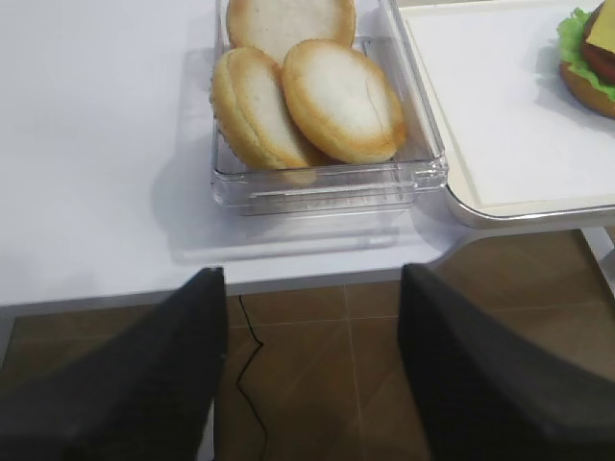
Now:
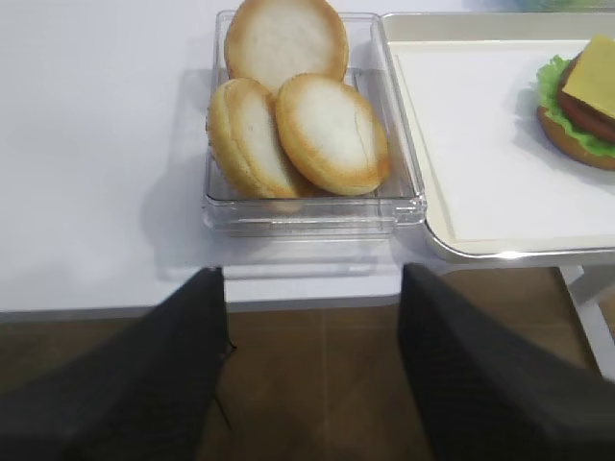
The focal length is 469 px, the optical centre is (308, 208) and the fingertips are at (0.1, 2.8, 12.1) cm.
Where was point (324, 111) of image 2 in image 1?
[332, 78]
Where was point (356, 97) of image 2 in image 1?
[366, 62]
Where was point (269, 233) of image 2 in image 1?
[284, 209]
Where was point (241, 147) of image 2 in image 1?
[247, 116]
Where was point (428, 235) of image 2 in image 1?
[450, 200]
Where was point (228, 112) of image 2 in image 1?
[231, 80]
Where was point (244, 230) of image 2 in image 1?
[257, 205]
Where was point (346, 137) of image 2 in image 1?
[358, 104]
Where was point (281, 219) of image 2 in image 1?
[294, 190]
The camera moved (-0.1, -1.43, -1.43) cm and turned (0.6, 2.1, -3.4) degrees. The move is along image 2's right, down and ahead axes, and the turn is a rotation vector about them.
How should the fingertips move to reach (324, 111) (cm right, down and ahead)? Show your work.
Match in image 1: (332, 78)
Lens distortion: small
Without the rotation = (332, 78) rotated by (-0.6, -2.1, 3.4) degrees = (322, 85)
Shift in y = 85 - 111 = -26 px
Pixels from centre = 85 - 208 = -123 px
Depth = (focal length * move down - pixels from centre * move ahead) / shift = (469 * (-1.43) - (-123) * (-1.43)) / (-26) = (-670.67 - 175.89) / (-26) = -846.56 / (-26) = 32.6 cm
Right of the camera = (x - centre x) * depth / focal length = (324 - 308) * 32.6 / 469 = 1.1 cm
Down from the camera = (y - centre y) * depth / focal length = (111 - 208) * 32.6 / 469 = -6.7 cm
Offset = (right, down, depth) - fingertips = (1.1, -6.7, 32.6) - (0.1, 2.8, 12.1) = (1.0, -9.5, 20.5) cm
Would closing now pinch that exact spot? no
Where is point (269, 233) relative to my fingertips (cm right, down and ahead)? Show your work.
Match in image 1: (284, 209)
Lens distortion: small
Without the rotation = (284, 209) rotated by (-0.6, -2.1, 3.4) degrees = (267, 212)
Shift in y = 212 - 233 = -21 px
Pixels from centre = 212 - 208 = 4 px
Depth = (focal length * move down - pixels from centre * move ahead) / shift = (469 * (-1.43) - 4 * (-1.43)) / (-21) = (-670.67 - (-5.72)) / (-21) = -664.95 / (-21) = 31.7 cm
Right of the camera = (x - centre x) * depth / focal length = (269 - 308) * 31.7 / 469 = -2.6 cm
Down from the camera = (y - centre y) * depth / focal length = (233 - 208) * 31.7 / 469 = 1.7 cm
Offset = (right, down, depth) - fingertips = (-2.6, 1.7, 31.7) - (0.1, 2.8, 12.1) = (-2.7, -1.1, 19.6) cm
Would closing now pinch that exact spot? no
